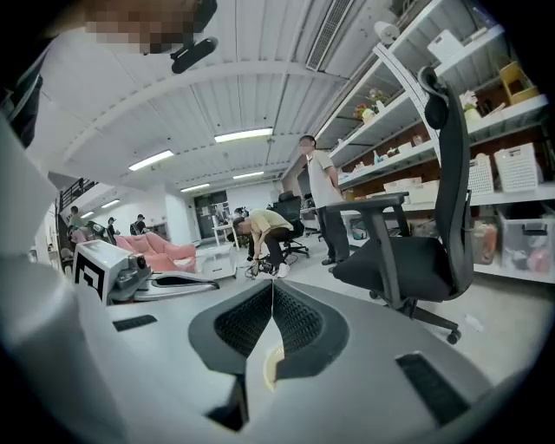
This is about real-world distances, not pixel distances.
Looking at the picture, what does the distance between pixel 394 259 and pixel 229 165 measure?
16.964 feet

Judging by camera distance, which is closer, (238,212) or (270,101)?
(270,101)

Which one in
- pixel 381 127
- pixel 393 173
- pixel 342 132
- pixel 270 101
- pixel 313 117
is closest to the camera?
pixel 381 127

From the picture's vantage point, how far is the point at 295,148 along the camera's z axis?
4307 mm

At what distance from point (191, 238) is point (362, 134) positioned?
6521mm

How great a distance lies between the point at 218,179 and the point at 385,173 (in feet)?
17.398

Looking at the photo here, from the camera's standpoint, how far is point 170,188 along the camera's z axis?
431.6 cm

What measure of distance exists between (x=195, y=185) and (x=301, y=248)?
4.645 metres

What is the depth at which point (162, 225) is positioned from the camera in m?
3.838

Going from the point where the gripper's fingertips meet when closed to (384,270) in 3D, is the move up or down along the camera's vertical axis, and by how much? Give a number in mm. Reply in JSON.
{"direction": "down", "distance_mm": 109}

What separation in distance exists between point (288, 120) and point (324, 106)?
911 mm

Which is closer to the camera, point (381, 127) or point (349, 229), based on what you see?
point (381, 127)

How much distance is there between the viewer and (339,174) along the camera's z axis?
181.9 centimetres

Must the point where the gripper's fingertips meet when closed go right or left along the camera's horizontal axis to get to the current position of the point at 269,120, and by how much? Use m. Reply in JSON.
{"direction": "left", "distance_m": 0.126}

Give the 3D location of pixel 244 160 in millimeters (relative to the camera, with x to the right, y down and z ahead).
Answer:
(-1107, -2066, 4538)

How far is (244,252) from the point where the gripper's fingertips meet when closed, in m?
3.336

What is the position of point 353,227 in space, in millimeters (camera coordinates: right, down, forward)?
(1105, 151, 1685)

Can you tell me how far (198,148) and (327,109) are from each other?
127.17 inches

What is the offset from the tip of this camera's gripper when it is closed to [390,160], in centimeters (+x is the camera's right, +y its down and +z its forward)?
(102.3, -54.7, 77.1)

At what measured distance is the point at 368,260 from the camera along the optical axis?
0.475 meters

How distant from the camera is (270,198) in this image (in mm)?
5681

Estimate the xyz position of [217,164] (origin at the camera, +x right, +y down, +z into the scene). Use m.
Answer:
(-2.037, -1.857, 4.216)

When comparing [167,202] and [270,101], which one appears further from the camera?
[167,202]

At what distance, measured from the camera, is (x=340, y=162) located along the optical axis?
81.65 inches

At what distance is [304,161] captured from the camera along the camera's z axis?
13.239ft

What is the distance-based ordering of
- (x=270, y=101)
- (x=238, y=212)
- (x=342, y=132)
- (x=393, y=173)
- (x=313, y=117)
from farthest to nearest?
(x=238, y=212) > (x=313, y=117) > (x=270, y=101) > (x=342, y=132) > (x=393, y=173)

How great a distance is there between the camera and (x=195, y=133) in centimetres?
236.3
